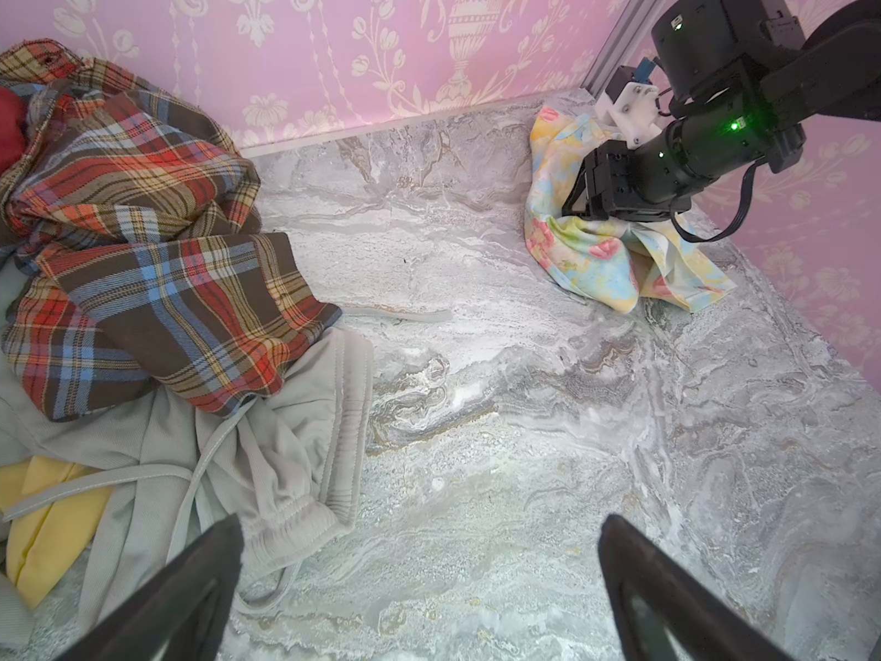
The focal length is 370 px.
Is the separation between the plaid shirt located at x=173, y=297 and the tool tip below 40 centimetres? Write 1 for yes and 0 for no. 1
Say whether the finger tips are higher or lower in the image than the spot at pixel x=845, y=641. higher
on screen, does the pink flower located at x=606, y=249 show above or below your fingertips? above
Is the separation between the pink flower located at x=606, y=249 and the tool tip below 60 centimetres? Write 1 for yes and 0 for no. 1
